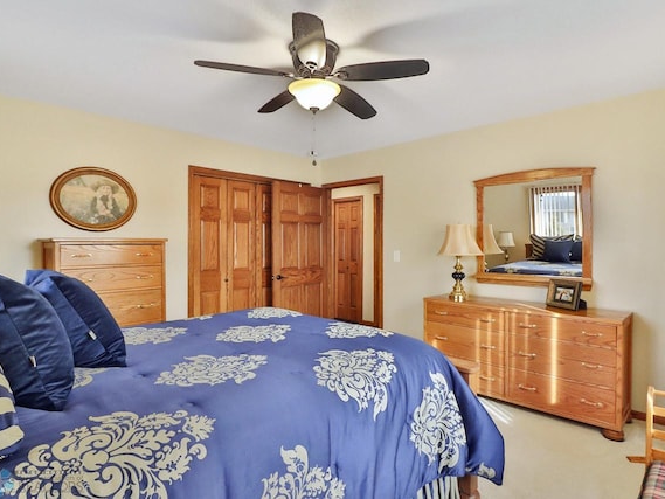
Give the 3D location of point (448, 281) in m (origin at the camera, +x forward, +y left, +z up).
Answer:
(3.64, -1.13, -0.31)

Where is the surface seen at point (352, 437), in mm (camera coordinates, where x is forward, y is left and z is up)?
(1240, -66, -618)

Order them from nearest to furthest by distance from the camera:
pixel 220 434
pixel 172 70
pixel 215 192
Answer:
1. pixel 220 434
2. pixel 172 70
3. pixel 215 192

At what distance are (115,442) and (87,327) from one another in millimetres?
700

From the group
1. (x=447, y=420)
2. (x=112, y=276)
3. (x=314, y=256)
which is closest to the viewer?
(x=447, y=420)

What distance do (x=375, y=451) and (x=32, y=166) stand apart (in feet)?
10.5

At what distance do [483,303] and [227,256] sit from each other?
2.64 m

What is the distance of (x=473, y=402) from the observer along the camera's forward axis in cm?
168

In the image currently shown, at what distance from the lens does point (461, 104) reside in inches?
115

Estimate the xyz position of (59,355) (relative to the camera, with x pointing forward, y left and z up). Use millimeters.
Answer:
(1094, 768, -299)

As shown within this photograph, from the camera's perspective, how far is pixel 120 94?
9.14 feet

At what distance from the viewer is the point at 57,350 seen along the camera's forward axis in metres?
1.10

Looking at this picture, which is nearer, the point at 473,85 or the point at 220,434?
the point at 220,434

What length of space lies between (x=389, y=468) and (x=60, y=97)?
10.8ft

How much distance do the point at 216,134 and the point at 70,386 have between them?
10.4ft

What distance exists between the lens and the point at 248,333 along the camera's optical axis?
188cm

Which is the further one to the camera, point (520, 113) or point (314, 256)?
point (314, 256)

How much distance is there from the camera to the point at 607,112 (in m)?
2.73

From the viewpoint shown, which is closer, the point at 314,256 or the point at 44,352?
the point at 44,352

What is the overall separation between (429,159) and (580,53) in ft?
5.73

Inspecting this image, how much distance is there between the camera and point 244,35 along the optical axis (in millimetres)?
2004

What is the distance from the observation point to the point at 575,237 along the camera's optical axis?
114 inches

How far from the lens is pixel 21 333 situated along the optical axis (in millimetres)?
1067
